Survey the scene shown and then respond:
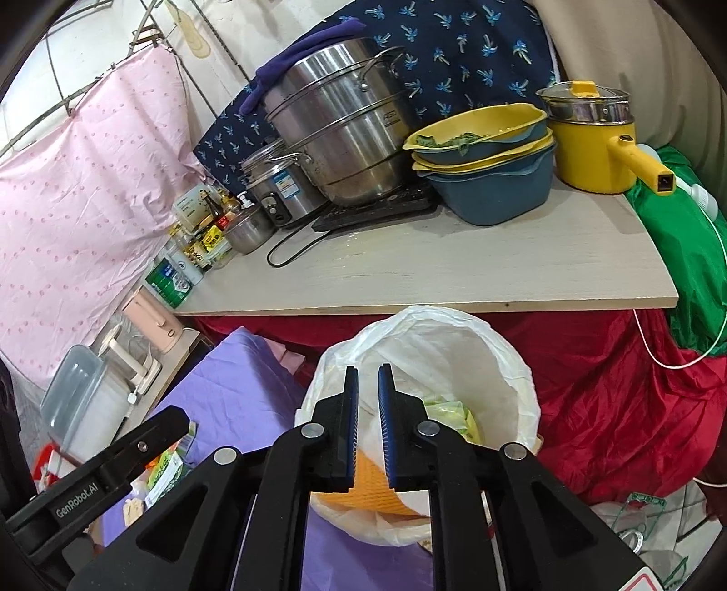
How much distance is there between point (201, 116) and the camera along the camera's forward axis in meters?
0.956

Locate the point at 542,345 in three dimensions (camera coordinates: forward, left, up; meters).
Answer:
(0.429, -0.316, -0.071)

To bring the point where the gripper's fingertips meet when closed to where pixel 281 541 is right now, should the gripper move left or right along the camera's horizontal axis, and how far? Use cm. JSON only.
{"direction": "left", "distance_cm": 1.8}

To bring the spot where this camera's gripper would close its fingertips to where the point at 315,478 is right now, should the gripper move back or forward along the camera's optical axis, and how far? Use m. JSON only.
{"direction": "back", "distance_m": 0.063}

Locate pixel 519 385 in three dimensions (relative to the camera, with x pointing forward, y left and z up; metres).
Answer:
(0.213, -0.134, -0.070)

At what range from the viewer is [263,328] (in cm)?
71.5

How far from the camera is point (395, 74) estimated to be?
38.4cm

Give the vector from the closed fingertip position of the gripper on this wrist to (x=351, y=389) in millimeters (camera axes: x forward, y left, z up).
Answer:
(-25, 6, 5)

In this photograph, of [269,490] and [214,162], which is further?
[214,162]

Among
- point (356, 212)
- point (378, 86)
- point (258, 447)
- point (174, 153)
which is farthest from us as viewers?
point (174, 153)

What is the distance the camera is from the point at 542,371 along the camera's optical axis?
479mm

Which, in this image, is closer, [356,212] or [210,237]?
[356,212]

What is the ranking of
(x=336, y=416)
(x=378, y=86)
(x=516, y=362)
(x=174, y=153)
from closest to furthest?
1. (x=336, y=416)
2. (x=516, y=362)
3. (x=378, y=86)
4. (x=174, y=153)

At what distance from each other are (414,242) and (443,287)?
0.432ft

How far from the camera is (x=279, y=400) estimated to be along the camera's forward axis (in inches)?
16.64

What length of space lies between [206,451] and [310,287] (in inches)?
13.46

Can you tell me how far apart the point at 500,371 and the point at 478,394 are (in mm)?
132

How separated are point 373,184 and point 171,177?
3.544 feet

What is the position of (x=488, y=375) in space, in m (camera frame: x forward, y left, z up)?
(0.300, -0.144, -0.081)

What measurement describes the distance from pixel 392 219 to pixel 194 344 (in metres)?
0.716

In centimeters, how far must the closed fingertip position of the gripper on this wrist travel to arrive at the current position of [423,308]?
20.3

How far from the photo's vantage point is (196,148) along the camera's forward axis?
3.302ft

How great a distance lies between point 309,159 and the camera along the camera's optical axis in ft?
1.546

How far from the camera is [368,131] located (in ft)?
1.388

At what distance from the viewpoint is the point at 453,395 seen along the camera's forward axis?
0.395 meters

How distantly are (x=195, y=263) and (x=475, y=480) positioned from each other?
4.063 ft
